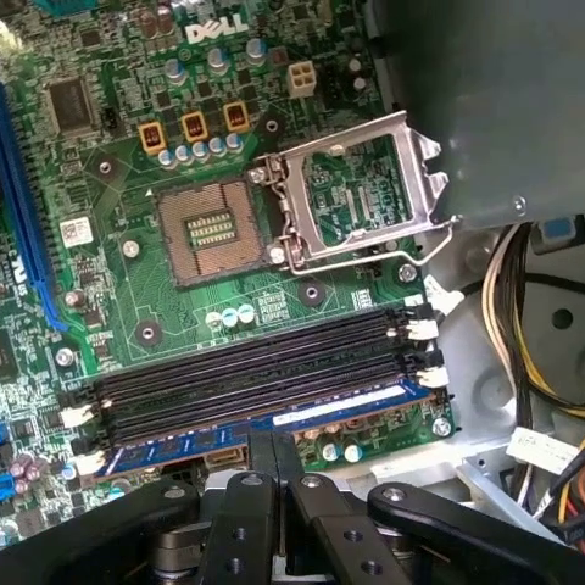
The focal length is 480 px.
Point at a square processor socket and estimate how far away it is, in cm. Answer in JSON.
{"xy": [213, 243], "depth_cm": 21.3}
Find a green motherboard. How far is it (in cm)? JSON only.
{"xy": [145, 104], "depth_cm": 20.9}
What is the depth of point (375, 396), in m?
0.192
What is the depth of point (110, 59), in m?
0.208
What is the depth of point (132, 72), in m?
0.209
